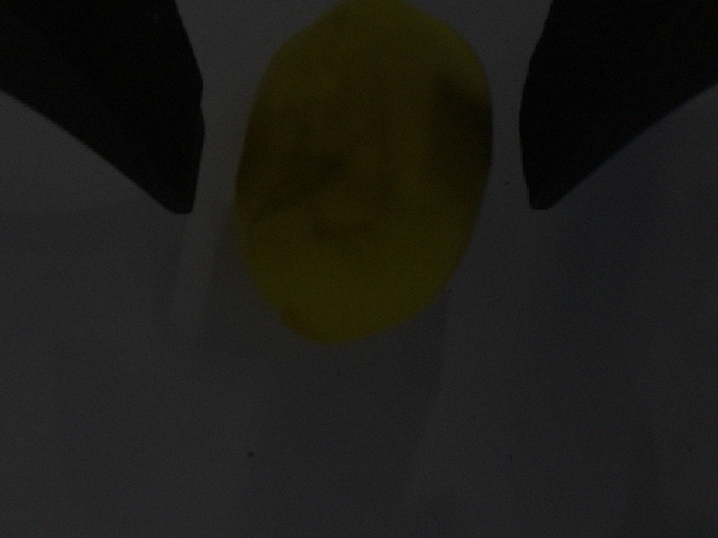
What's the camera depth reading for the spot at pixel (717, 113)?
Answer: 204 mm.
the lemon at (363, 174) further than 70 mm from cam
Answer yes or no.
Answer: Yes.
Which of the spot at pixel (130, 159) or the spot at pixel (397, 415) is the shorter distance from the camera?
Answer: The spot at pixel (130, 159).
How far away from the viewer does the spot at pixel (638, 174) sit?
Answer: 190 mm.
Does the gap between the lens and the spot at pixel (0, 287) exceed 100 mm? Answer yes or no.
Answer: Yes.
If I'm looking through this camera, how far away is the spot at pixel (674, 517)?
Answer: 177 mm.
